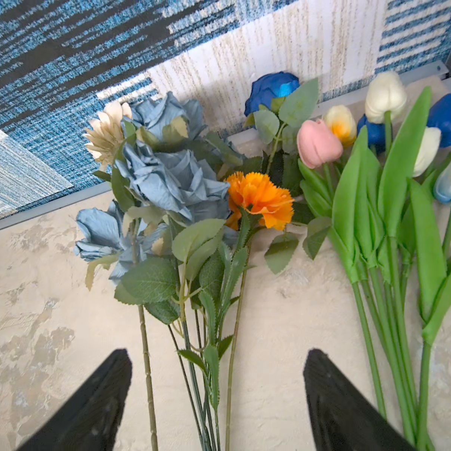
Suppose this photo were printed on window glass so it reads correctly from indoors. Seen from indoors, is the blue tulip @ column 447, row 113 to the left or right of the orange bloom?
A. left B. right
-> B. right
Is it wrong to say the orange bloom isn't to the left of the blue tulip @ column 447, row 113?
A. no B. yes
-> B. yes
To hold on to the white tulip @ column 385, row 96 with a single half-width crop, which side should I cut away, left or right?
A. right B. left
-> B. left
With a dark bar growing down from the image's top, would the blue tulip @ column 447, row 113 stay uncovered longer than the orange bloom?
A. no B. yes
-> A. no
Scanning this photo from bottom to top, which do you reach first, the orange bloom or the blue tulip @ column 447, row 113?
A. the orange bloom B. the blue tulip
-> A. the orange bloom
